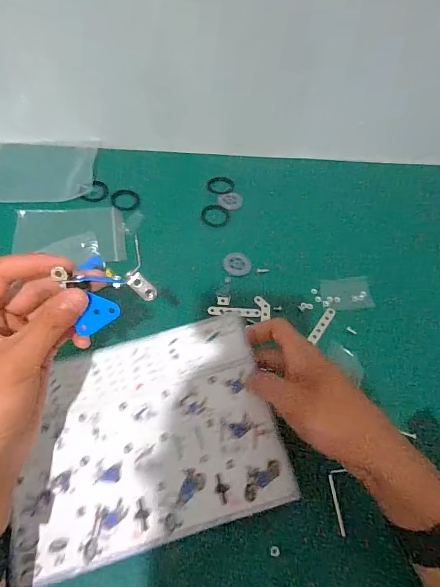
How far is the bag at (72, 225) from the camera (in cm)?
45.6
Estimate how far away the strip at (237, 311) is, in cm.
42.2
